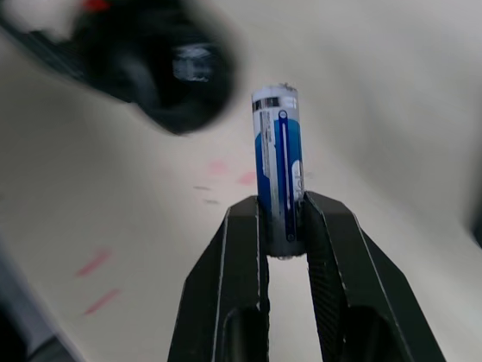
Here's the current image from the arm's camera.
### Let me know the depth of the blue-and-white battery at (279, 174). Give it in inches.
roughly 3.5 in

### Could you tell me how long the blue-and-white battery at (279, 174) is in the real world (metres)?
roughly 0.046 m

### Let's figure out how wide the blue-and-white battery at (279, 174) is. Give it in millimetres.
roughly 12 mm

